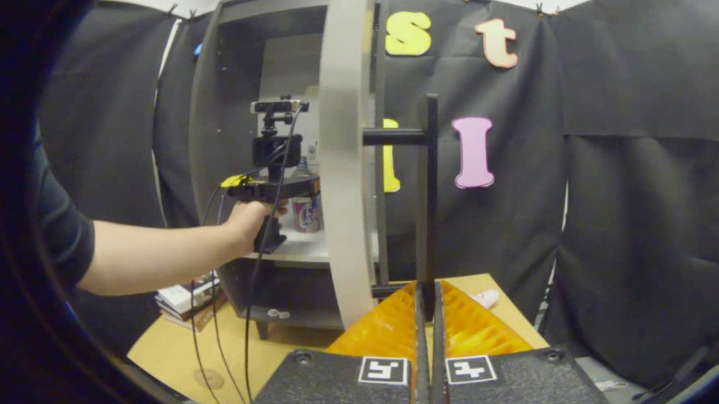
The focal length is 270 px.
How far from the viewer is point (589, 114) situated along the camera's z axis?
68.9cm

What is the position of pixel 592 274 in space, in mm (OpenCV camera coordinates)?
(950, 391, 755)

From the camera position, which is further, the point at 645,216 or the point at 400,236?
the point at 400,236

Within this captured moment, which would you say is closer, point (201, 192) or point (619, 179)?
point (201, 192)

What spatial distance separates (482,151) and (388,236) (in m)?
0.544

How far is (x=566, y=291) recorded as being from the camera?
91.8 cm

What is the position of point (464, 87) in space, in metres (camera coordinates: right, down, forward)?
(0.398, -0.519, 0.893)

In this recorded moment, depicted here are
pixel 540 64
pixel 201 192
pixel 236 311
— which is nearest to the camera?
pixel 201 192

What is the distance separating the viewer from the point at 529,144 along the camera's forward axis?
89.8 centimetres

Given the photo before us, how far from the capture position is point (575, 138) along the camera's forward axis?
79.7cm

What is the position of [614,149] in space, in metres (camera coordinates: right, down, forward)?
(0.914, -0.206, 0.608)

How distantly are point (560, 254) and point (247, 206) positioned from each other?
127.8cm

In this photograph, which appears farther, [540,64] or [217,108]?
[540,64]

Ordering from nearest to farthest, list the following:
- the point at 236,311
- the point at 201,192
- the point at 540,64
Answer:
the point at 201,192 < the point at 236,311 < the point at 540,64

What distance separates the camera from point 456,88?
0.901 meters

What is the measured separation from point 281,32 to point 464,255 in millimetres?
1155

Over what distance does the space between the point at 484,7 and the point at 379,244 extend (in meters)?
1.228

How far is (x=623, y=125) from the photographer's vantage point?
0.540m

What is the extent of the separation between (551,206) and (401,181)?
27.14 inches

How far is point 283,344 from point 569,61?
1596 mm

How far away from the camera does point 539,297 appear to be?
107.7 cm

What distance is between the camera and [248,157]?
68.0 cm

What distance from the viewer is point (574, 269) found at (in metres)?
0.870
